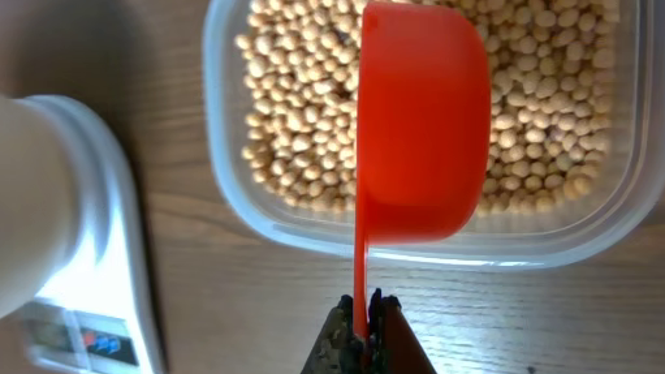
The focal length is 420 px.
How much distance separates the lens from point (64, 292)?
0.332m

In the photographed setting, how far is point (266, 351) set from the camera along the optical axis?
0.907 feet

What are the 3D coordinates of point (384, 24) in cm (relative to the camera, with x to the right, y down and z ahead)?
(1.2, -3.8, 9.7)

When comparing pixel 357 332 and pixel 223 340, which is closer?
pixel 357 332

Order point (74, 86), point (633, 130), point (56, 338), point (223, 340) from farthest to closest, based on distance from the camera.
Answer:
point (56, 338) → point (74, 86) → point (223, 340) → point (633, 130)

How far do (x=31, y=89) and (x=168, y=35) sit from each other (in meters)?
0.159

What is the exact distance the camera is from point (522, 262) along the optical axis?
13.5 cm

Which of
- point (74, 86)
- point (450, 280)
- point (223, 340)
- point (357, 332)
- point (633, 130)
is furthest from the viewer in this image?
point (74, 86)

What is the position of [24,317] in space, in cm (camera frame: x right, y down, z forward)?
(-26.3, 11.1, 37.1)

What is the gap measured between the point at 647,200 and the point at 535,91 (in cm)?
4.8

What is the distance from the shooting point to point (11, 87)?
0.365m

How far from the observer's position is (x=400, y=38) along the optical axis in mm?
95

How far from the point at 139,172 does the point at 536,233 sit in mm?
268

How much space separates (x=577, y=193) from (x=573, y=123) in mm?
23

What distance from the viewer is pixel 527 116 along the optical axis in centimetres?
13.9

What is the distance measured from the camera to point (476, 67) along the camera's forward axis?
0.096 meters

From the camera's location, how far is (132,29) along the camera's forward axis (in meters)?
0.290

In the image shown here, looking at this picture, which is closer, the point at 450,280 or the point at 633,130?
the point at 633,130

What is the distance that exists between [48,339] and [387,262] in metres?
0.311

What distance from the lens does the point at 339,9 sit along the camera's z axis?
16.2 cm

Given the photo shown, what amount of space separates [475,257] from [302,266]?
0.426ft

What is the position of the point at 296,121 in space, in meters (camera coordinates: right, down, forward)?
(-0.015, -0.027, 0.177)

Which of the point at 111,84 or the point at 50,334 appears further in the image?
the point at 50,334
